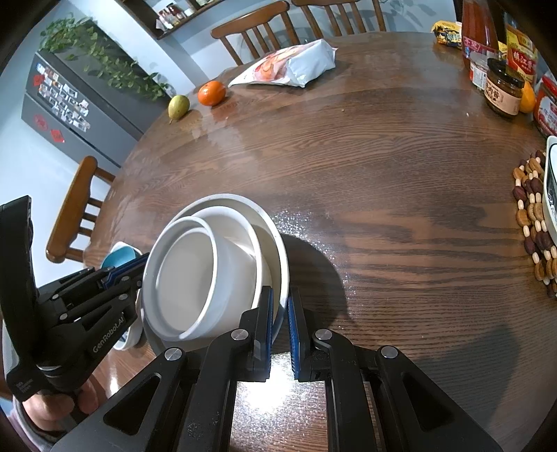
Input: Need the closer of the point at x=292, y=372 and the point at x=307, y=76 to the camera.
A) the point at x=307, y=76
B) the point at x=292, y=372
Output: B)
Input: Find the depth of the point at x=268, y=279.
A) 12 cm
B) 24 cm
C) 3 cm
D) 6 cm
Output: A)
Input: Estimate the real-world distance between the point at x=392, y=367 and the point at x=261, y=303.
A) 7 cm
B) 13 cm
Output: A)
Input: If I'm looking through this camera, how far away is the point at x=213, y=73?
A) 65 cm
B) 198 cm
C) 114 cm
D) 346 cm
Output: C)
